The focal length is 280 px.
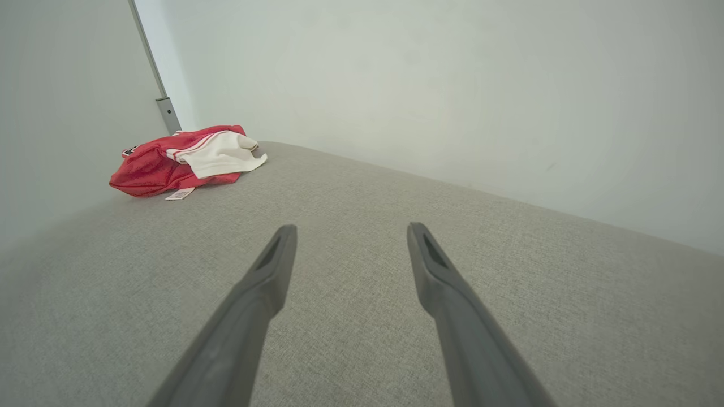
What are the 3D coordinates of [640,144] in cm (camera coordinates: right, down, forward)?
(39.2, -11.0, 37.4)

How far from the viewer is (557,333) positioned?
185 mm

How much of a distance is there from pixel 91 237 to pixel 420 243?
41.6 cm

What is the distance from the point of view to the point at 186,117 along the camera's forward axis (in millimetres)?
1039

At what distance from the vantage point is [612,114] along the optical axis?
0.38 meters

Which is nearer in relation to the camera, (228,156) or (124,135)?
(228,156)

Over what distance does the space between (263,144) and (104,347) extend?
463 millimetres

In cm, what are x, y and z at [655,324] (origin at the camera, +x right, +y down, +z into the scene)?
(20.8, 7.3, 18.5)

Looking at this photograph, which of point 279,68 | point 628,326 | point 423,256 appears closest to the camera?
point 423,256

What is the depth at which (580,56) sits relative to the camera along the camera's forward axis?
37.0 centimetres

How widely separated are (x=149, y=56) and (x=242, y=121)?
1.277 feet

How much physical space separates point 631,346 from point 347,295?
19.7cm

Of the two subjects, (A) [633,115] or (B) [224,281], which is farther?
(A) [633,115]

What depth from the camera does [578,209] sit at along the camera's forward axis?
457mm

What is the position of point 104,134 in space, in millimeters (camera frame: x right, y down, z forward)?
(-815, -280, 837)

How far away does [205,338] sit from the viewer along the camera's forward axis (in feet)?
0.20

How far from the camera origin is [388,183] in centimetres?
38.8

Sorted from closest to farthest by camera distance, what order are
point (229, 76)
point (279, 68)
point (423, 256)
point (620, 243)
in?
point (423, 256) < point (620, 243) < point (279, 68) < point (229, 76)

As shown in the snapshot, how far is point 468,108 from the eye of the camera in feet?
1.60

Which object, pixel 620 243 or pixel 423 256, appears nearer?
pixel 423 256

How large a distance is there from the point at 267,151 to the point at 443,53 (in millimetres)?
363

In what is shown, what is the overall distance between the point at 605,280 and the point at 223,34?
98.0cm

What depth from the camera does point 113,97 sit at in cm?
83.1
